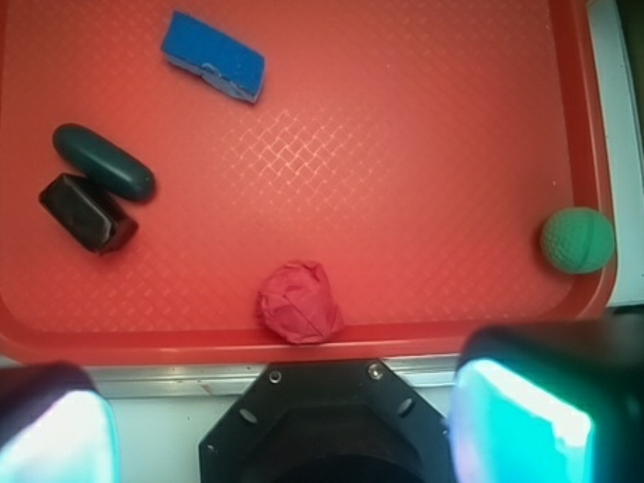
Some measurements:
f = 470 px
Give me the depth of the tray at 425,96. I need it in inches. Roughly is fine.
12
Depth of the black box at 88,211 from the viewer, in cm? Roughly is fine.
25
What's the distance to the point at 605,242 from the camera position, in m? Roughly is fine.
0.29
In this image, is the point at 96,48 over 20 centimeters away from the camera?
Yes.
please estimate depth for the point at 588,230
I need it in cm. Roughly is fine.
29
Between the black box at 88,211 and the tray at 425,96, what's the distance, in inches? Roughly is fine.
9
